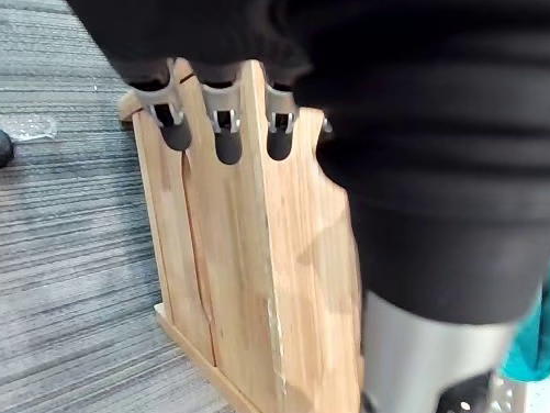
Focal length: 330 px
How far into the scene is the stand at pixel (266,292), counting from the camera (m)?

0.27 m

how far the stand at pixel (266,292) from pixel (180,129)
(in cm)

16 cm

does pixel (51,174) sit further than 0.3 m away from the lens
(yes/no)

Yes

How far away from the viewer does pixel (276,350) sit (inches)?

11 in

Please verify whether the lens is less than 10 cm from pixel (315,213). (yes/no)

No

